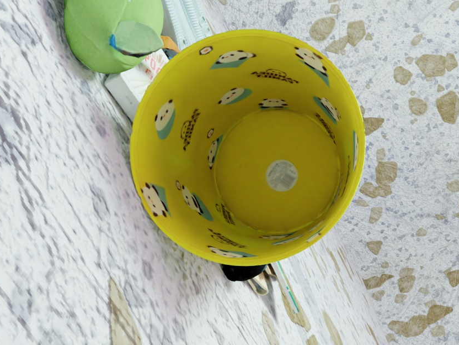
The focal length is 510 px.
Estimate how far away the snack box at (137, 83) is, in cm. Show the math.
Edge pixels: (162, 49), (124, 113)
True size ≈ 9.2 cm
Apparent size = √((162 − 124)² + (113 − 49)²) = 74 px
Distance from the camera = focal length × true size ÷ apparent size = 510 × 9.2 ÷ 74 = 63.4 cm
